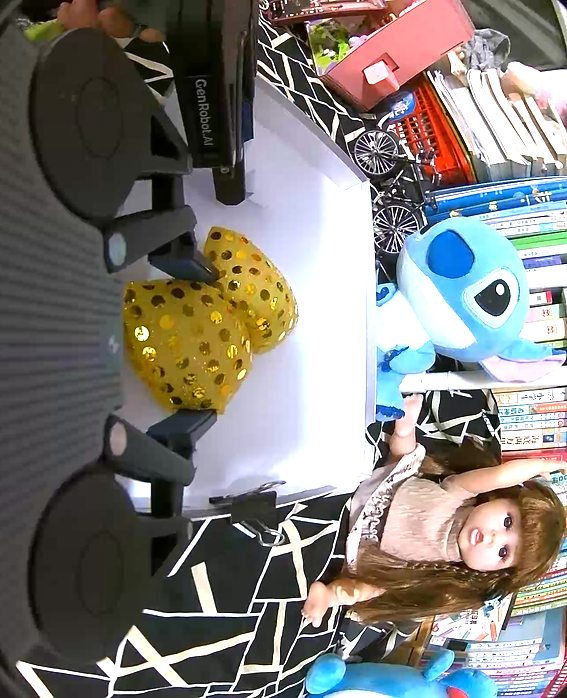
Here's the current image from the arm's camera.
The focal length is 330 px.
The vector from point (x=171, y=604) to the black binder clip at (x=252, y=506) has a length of 4 inches.
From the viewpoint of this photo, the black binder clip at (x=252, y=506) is 6 inches away.
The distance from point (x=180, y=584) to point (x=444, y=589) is 9 inches.
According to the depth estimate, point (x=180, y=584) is 6 inches from the camera.
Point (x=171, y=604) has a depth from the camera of 6 inches.
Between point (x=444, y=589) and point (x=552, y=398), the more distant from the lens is point (x=552, y=398).
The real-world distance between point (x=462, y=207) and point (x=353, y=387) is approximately 11 inches.
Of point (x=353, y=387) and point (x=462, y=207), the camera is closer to point (x=353, y=387).
